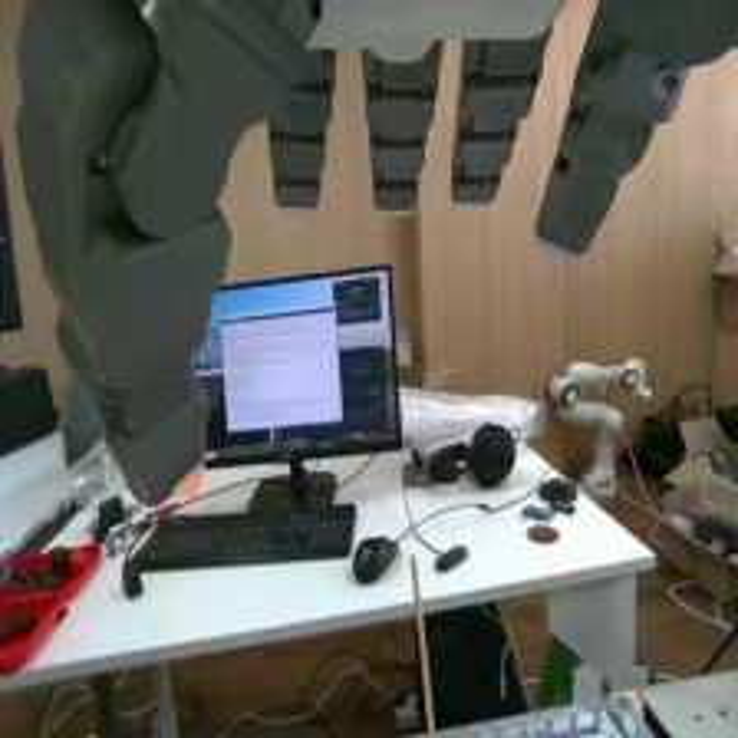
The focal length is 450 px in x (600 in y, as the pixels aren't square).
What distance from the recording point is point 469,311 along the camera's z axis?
2.660 m

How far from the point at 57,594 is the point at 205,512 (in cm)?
32.3

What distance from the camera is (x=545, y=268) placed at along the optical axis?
269.5 centimetres

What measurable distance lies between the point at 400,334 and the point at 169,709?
1865mm

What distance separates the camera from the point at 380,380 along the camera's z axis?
1051 mm

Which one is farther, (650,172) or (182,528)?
(650,172)

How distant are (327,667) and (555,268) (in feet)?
6.799

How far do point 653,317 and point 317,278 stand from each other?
2649mm

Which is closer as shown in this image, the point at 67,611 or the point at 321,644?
the point at 67,611

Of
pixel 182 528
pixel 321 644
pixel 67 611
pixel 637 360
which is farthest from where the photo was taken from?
pixel 637 360

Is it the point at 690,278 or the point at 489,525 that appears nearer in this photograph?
the point at 489,525

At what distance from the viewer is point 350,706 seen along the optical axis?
5.107 feet

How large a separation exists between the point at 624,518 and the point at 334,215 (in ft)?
6.974

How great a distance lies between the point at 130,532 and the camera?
1.003 meters

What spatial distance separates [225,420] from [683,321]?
9.875 feet

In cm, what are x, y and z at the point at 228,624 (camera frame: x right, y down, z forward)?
(-23.2, 31.0, 71.8)

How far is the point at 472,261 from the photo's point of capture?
2.626 m

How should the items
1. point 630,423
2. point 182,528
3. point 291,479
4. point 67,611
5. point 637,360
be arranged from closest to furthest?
point 67,611, point 182,528, point 291,479, point 637,360, point 630,423

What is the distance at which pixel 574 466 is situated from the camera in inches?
116.09

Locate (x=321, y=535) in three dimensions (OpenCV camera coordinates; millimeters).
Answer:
(-105, 253, 902)

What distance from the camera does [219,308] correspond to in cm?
107.6

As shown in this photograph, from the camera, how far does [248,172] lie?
268.6 cm

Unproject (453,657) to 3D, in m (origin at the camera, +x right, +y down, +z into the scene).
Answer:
(0.188, 0.520, 1.069)
